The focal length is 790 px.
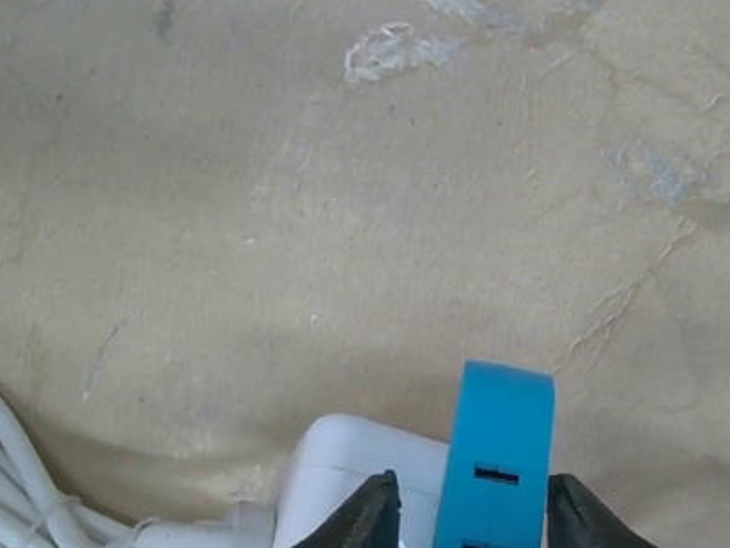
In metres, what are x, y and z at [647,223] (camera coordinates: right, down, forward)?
(0.076, -0.014, 0.206)

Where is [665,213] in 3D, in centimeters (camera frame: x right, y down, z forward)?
(8.1, -1.6, 20.5)

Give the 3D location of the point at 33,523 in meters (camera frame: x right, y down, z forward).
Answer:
(-0.093, 0.071, 0.233)

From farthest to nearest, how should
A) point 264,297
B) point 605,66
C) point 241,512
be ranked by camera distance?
point 264,297 → point 605,66 → point 241,512

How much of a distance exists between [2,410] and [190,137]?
10.3 cm

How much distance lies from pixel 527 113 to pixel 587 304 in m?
0.054

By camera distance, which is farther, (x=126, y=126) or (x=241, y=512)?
(x=126, y=126)

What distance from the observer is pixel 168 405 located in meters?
0.247

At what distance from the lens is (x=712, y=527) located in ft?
0.690

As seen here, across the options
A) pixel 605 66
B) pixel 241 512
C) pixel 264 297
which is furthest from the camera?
pixel 264 297

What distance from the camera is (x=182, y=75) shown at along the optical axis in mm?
234

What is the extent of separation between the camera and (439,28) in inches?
8.46

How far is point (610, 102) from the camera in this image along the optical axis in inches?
8.10

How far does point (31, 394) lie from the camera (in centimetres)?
25.8

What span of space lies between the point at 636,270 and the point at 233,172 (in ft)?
0.380

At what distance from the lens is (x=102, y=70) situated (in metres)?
0.240

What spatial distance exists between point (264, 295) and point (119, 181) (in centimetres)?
5.3

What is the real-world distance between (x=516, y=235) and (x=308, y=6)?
0.083 m

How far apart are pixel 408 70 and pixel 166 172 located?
75 mm

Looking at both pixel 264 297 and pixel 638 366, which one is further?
pixel 264 297

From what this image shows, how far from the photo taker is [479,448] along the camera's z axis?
12.2 cm

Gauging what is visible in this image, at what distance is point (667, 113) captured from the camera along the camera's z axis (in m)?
0.202
